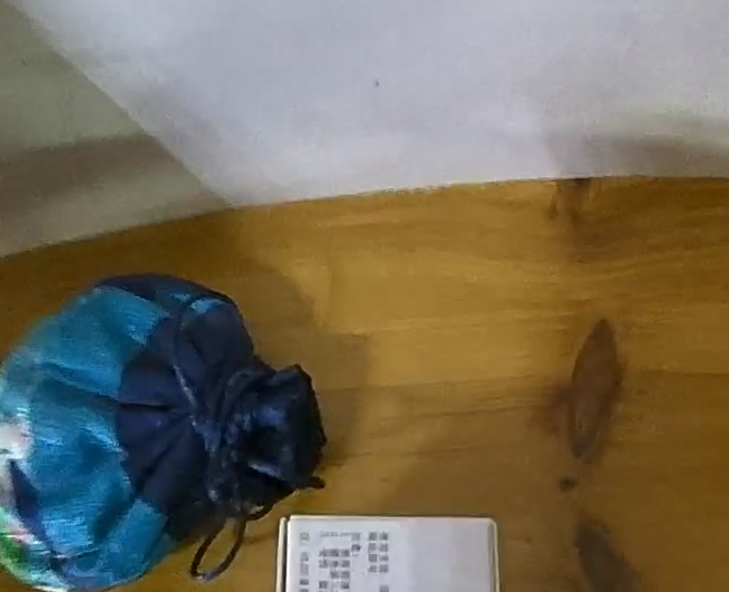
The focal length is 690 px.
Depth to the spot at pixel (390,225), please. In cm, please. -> 19.0 centimetres
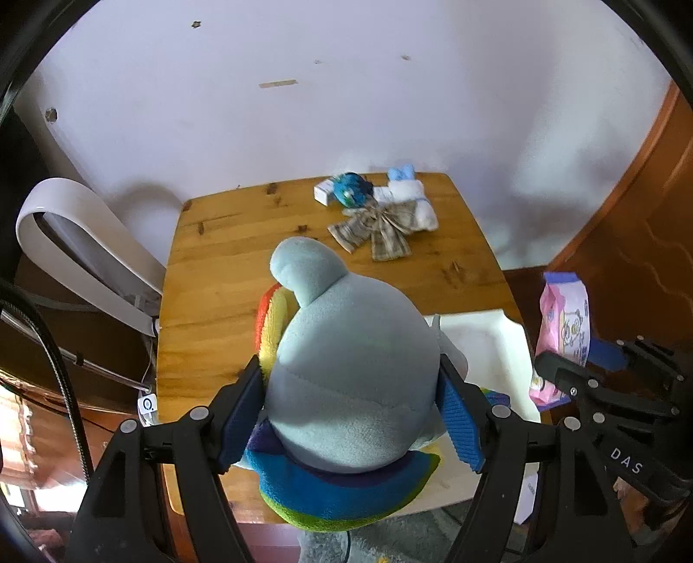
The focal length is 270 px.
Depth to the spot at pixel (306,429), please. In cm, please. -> 8.9 centimetres
